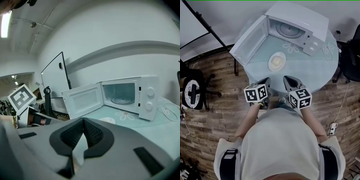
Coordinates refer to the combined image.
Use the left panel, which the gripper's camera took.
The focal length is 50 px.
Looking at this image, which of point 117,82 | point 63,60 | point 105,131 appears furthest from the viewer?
point 63,60

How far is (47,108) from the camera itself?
863 mm

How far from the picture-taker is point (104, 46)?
0.671 metres

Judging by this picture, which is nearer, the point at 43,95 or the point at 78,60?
the point at 78,60

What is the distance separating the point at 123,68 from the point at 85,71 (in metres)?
0.669

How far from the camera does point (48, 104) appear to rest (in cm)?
83.6

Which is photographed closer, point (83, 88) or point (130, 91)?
point (83, 88)

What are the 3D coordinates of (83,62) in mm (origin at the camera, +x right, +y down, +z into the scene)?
(-113, -544, 987)

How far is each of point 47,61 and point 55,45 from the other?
1.883 ft

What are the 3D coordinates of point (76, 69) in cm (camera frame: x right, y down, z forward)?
(-27.6, -45.3, 107.4)

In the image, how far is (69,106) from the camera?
38.1 cm

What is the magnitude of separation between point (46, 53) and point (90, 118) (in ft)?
7.076

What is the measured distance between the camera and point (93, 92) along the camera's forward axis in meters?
0.488

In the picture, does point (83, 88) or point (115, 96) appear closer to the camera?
point (83, 88)

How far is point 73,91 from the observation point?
1.289ft

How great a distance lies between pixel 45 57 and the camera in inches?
49.73

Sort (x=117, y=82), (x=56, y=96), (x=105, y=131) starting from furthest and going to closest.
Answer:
1. (x=56, y=96)
2. (x=117, y=82)
3. (x=105, y=131)

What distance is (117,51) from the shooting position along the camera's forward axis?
73.1cm

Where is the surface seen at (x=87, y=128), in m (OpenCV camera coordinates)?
(-0.003, 0.070, 0.084)

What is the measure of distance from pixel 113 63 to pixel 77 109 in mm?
865

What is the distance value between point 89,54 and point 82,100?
2.549 ft

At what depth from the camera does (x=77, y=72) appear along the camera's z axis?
1.083 meters

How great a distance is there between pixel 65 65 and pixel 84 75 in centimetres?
46.1
